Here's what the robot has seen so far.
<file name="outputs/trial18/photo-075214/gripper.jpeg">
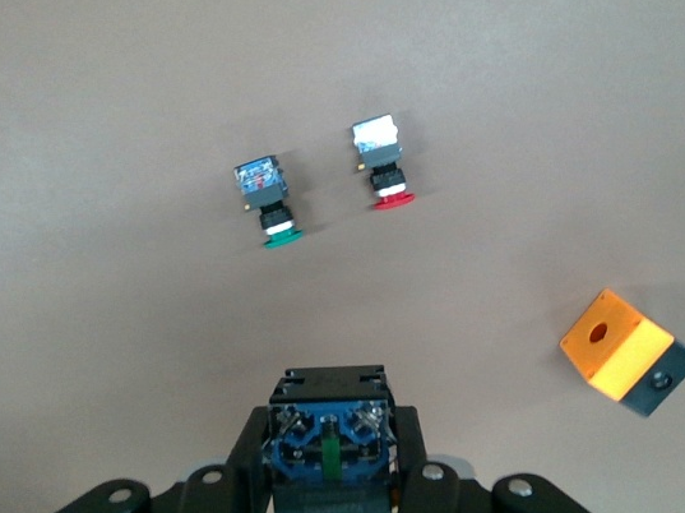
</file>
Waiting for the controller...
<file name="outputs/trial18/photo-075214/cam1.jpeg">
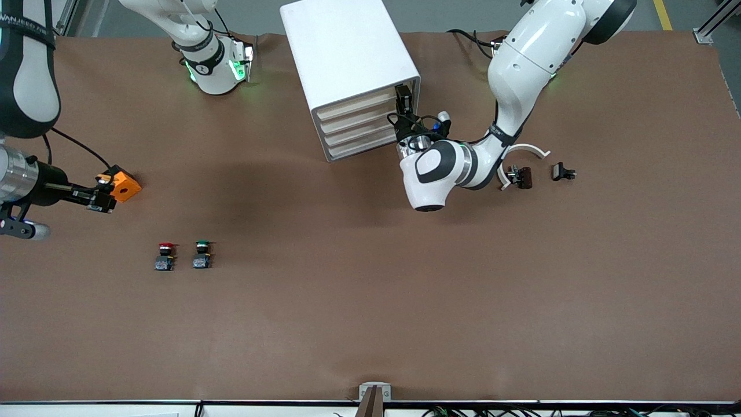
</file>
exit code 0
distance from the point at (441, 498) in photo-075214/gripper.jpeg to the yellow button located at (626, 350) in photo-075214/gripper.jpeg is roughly 36 cm
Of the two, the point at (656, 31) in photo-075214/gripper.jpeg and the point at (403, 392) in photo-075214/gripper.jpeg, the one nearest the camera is the point at (656, 31) in photo-075214/gripper.jpeg.
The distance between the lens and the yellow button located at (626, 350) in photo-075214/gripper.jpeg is 40 cm.
